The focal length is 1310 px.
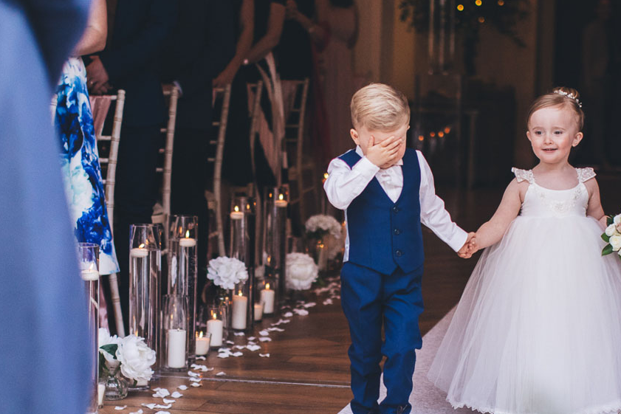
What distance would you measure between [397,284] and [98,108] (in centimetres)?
144

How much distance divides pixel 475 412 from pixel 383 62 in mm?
7332

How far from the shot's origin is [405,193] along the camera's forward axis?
379cm

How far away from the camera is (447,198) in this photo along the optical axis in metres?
11.6

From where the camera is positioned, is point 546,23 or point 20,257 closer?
point 20,257

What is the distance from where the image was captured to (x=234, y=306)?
5.52m

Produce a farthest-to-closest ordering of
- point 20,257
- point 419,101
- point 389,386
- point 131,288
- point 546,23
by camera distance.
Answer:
1. point 546,23
2. point 419,101
3. point 131,288
4. point 389,386
5. point 20,257

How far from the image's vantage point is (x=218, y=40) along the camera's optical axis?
5554 mm

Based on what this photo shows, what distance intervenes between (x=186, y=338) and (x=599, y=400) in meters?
1.58

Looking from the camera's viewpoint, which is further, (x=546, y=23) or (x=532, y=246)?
(x=546, y=23)

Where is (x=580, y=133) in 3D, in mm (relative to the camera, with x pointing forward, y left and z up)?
(4197, -863, 233)

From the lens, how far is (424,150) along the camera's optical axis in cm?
1245

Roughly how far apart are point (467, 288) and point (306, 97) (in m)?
3.79

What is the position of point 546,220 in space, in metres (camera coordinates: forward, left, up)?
(4.15, -0.75, -0.04)

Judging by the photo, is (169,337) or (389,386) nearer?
(389,386)

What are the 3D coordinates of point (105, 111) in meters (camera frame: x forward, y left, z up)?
(4.69, 0.73, 0.34)

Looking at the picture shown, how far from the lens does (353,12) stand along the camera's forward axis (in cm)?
923

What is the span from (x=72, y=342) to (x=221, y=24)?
424 cm

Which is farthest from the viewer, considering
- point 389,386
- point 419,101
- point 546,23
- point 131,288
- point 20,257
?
point 546,23

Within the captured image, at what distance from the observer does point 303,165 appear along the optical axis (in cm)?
769

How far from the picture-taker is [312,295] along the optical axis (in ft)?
21.5

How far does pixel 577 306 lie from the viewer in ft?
13.1

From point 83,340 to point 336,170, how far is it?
2297mm
